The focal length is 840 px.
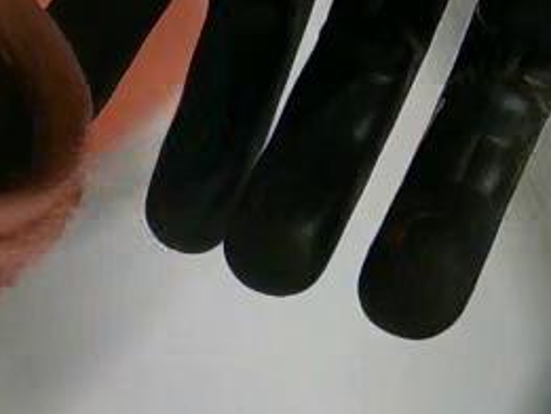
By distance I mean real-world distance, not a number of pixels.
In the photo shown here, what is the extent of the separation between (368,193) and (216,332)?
145 mm

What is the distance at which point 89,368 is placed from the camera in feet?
0.838

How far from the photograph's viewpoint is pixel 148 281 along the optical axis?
0.286 m

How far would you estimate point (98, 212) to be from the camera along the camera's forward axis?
27.1cm

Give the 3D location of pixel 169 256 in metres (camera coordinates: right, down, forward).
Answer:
(-0.038, 0.018, 0.298)

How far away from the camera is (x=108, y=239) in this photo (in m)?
0.277

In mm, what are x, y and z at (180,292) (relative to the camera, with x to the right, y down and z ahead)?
(-34, 31, 297)

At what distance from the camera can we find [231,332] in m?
0.311

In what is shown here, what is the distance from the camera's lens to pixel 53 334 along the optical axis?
0.817ft

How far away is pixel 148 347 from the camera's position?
0.911ft

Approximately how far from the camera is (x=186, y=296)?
0.981ft

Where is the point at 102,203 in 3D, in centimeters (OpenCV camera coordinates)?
(-5.7, -0.1, 27.3)

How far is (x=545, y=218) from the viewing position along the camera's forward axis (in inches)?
26.98
